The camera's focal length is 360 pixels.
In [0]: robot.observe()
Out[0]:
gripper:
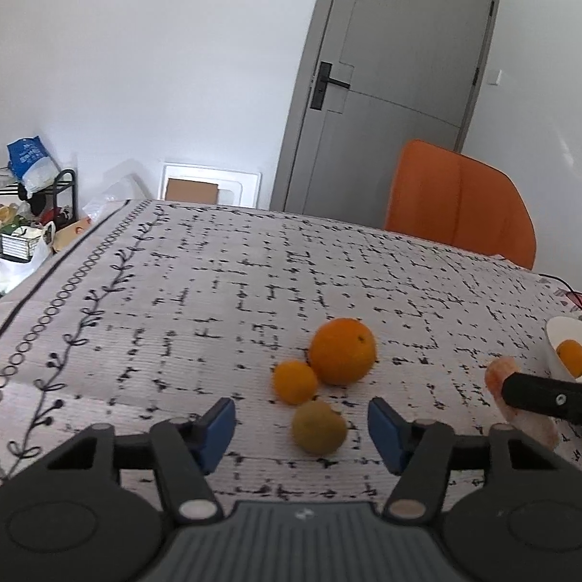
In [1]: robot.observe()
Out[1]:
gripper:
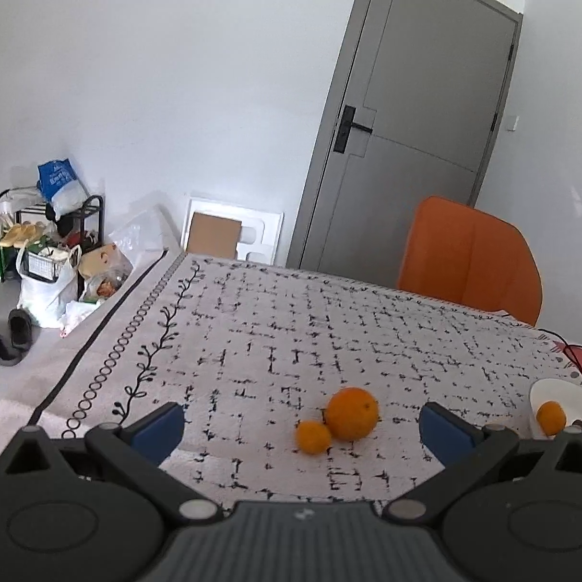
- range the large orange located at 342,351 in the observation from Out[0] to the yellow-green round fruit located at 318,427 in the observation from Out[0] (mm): 51
